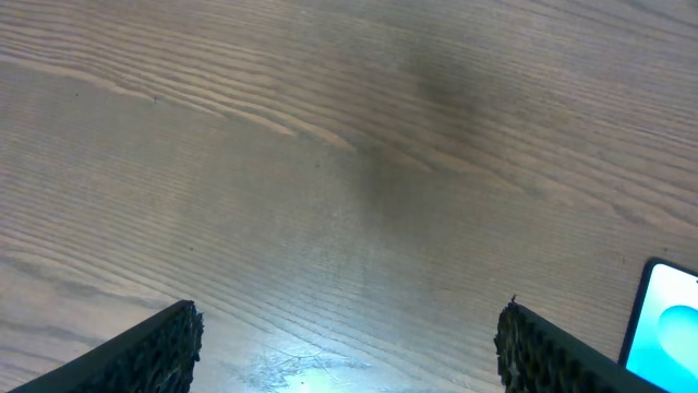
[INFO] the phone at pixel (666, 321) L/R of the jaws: right
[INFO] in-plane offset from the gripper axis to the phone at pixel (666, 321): right: 10 in / down: 6 in
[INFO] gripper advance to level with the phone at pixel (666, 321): 6 in
